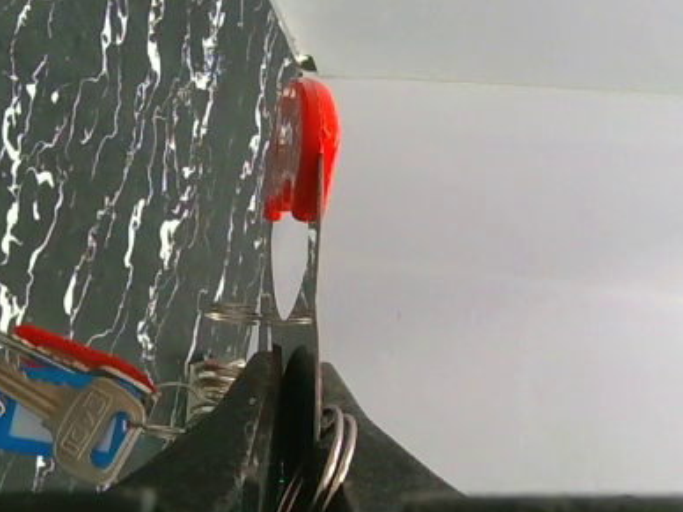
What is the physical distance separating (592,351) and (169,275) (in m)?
0.444

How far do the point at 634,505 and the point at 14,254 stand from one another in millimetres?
392

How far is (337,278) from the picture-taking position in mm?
809

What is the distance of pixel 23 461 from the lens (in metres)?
0.395

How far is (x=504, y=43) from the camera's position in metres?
0.776

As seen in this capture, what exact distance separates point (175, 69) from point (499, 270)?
0.420 meters

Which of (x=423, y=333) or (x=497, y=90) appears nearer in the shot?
(x=423, y=333)

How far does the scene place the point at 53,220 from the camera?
1.328 feet

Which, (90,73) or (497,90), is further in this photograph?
(497,90)

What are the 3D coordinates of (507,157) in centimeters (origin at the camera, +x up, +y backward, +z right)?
(11.4, -81.9, 19.2)

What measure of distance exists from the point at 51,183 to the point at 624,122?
2.121 feet

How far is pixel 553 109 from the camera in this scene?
828 mm

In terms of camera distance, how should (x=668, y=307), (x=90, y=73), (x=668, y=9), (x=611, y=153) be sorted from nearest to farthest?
(x=90, y=73), (x=668, y=9), (x=668, y=307), (x=611, y=153)

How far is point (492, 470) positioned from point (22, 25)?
0.588 m

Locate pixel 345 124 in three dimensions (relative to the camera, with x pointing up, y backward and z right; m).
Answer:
(0.165, -0.875, 0.004)

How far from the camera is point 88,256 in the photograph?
1.455 feet

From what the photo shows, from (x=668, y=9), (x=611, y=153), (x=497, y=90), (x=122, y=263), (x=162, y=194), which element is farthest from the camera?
(x=497, y=90)

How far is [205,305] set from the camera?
2.069ft

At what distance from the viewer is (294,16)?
0.787 metres

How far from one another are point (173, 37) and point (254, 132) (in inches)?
7.70

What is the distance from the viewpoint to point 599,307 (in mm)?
741

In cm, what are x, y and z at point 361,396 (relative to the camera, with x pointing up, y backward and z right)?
(-15.6, -76.0, 2.2)
